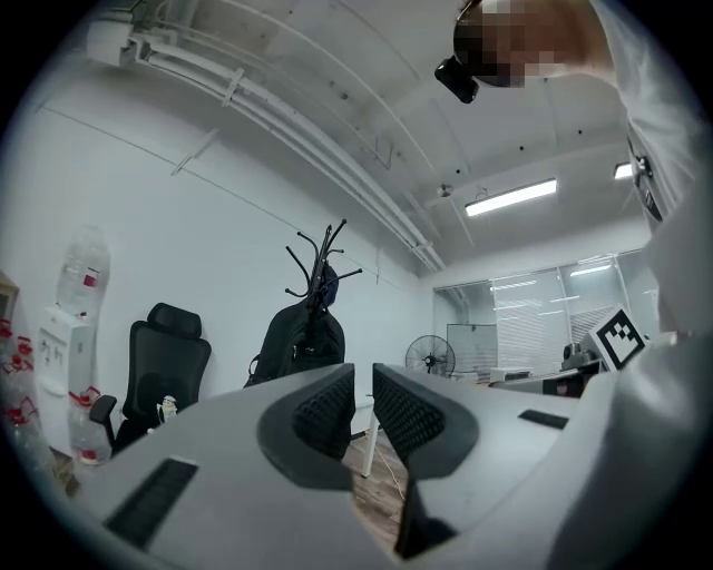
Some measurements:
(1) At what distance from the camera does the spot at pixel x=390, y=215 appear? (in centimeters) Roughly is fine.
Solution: about 200 centimeters
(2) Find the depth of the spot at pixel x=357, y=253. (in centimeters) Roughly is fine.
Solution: about 213 centimeters
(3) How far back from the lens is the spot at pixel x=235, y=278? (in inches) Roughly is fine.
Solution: about 43 inches
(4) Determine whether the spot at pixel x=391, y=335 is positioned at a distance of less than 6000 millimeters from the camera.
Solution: yes
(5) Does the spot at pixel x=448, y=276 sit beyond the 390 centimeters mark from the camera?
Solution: no
